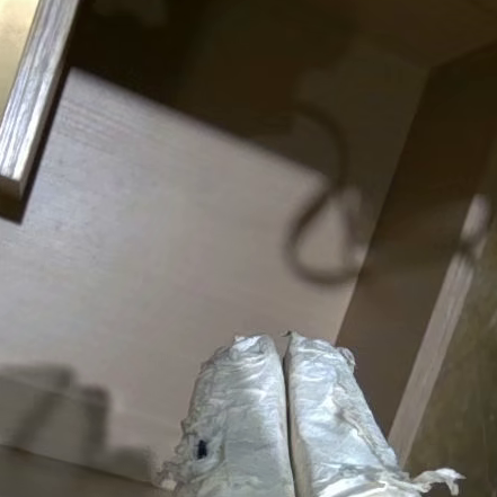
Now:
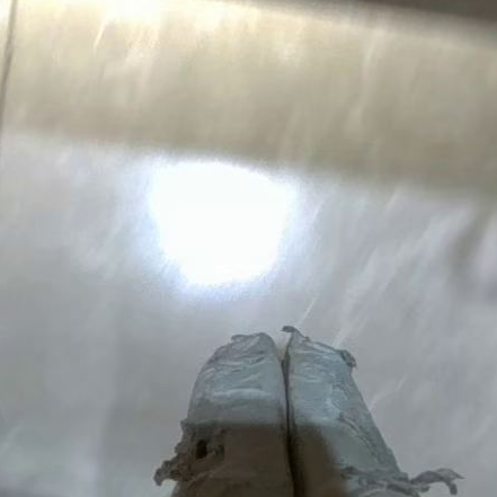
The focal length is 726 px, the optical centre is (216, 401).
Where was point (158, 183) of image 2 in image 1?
out of view
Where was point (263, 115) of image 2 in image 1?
hidden
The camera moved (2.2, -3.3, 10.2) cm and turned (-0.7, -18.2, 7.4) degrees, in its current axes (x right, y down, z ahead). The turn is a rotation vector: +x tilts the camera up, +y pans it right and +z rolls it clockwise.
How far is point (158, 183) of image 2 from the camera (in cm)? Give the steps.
Match in image 1: out of view, so can't triangulate
Estimated depth ≈ 61.0 cm
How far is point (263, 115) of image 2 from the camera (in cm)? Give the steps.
Match in image 1: hidden, so can't triangulate
Estimated depth ≈ 59.9 cm
